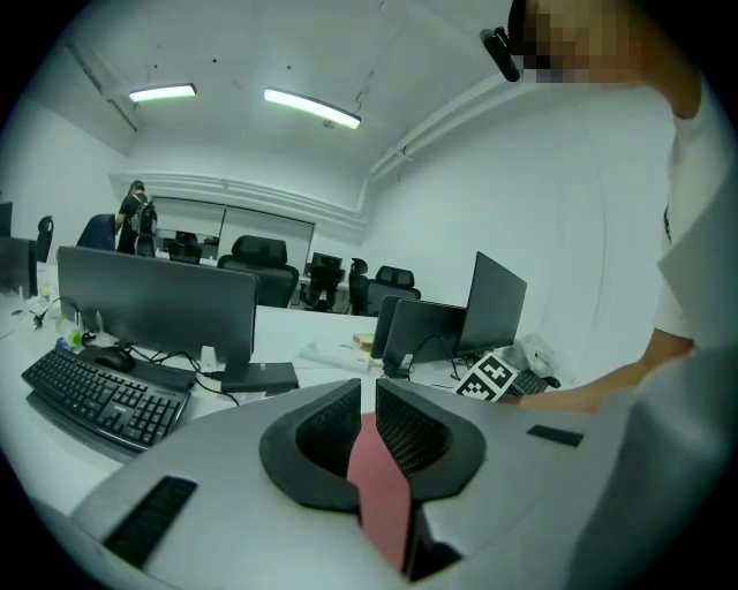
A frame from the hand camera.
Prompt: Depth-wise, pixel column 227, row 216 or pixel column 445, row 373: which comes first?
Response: pixel column 445, row 373

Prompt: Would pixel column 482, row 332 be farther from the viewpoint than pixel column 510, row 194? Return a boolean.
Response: false

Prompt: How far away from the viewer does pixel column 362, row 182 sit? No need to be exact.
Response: 311cm

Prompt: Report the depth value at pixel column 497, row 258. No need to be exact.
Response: 119cm

